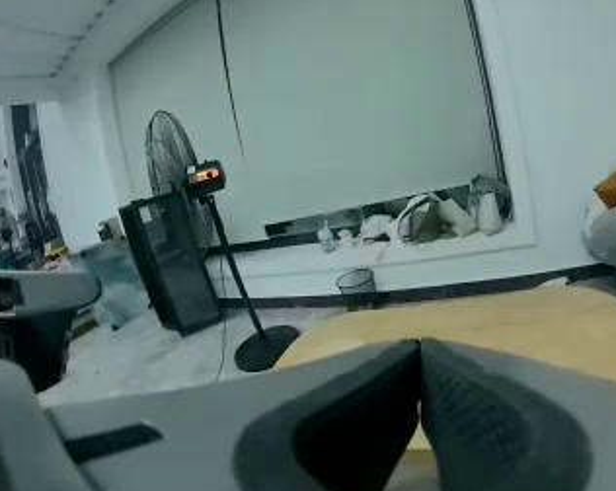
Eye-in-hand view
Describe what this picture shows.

A tilted view from a gripper shows a white-walled room with a standing fan, a large covered window with bags and other items on its sill, a mesh basket on the floor and a light wooden surface in front.

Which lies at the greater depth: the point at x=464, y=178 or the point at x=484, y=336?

The point at x=464, y=178

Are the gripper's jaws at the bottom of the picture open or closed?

The jaws look closed, with their tips touching.

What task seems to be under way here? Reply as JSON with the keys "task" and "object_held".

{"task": "unclear, no handling of an object is visible", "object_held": null}

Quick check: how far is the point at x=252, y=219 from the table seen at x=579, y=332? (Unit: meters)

2.16 metres

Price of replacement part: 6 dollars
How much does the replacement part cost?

6 dollars

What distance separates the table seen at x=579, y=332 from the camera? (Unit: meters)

0.48 metres

